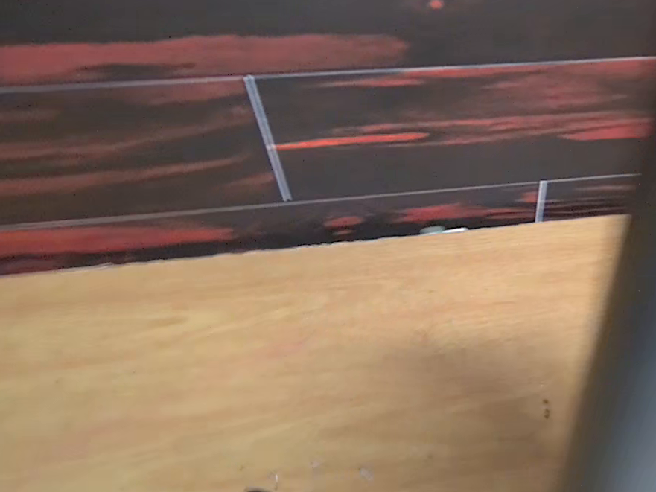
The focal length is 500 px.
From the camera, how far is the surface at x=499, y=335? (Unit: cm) 35.2
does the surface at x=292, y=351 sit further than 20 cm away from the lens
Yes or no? yes
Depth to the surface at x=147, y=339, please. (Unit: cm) 42.4
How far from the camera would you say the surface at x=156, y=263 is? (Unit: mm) 483
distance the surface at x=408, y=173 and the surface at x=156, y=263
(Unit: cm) 22.2
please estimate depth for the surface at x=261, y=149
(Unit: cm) 41.8
